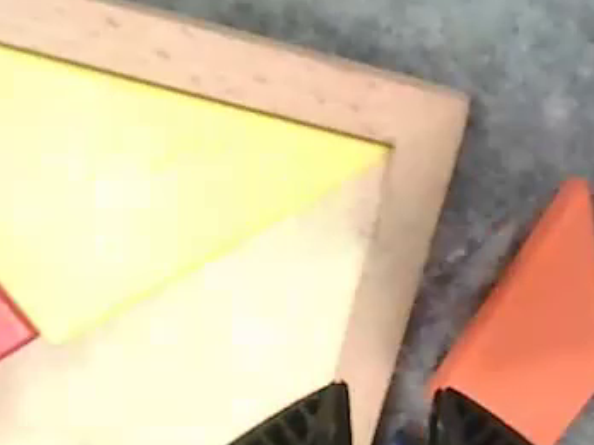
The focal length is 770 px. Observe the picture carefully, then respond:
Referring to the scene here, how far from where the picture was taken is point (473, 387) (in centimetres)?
13.8

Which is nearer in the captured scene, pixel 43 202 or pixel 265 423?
pixel 265 423

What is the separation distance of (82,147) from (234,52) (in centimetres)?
3.1

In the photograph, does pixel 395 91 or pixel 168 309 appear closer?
pixel 395 91

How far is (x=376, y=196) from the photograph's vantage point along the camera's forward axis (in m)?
0.13

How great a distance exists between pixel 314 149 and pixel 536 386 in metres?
0.06

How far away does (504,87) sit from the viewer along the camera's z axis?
0.13m

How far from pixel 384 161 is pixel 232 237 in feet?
0.10

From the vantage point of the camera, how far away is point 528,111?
0.428 feet

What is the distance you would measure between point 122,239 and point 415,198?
2.03 inches

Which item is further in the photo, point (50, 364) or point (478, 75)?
point (50, 364)

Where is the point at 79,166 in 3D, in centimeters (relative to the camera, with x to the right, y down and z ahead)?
(-3.6, -0.9, 13.6)

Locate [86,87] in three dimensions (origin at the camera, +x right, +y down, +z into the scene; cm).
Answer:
(-3.3, -2.1, 13.1)

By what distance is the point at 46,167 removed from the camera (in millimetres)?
137

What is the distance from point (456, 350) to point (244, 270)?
0.04 m

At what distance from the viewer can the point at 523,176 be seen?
0.440 ft

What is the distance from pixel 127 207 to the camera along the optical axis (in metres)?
0.14

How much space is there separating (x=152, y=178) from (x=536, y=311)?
7.0 cm

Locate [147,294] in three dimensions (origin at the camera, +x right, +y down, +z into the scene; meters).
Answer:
(-0.027, 0.013, 0.144)

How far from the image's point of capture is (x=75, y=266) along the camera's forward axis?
0.466 feet

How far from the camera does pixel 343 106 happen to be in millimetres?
124
